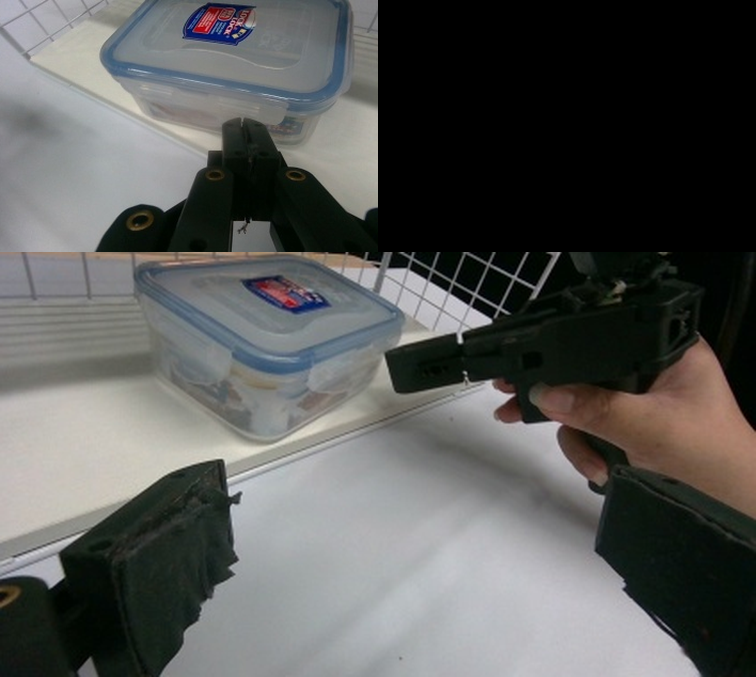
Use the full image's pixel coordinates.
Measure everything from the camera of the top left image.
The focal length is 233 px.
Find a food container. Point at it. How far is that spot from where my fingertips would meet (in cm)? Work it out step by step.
Where the fingertips would meet: pixel (236, 141), depth ~ 11.2 cm
Food container: pixel (233, 59), depth ~ 11.3 cm
Ahead = object depth - fingertip depth = 11.3 - 11.2 = 0.1 cm
Right of the fingertips ~ -0.2 cm
Down from the fingertips ~ -4.0 cm
Total distance = sqrt(ahead**2 + right**2 + down**2) = sqrt(0.1**2 + (-0.2)**2 + (-4.0)**2) = 4.0 cm
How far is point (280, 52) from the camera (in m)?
0.113
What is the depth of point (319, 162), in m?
0.129
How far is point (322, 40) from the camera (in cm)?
11.5
